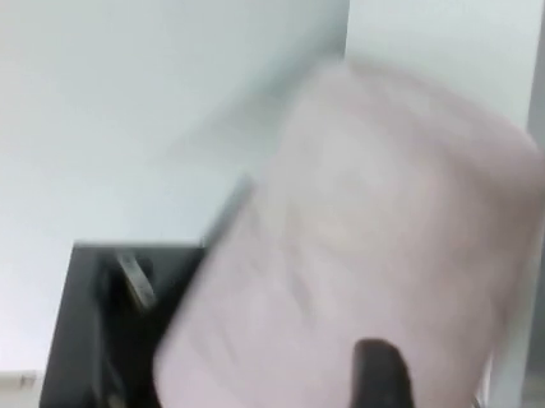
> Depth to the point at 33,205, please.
1161mm
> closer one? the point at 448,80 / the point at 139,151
the point at 448,80
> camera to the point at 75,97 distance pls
1124mm
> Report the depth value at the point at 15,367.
1237mm
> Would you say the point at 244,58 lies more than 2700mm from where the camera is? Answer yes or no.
no
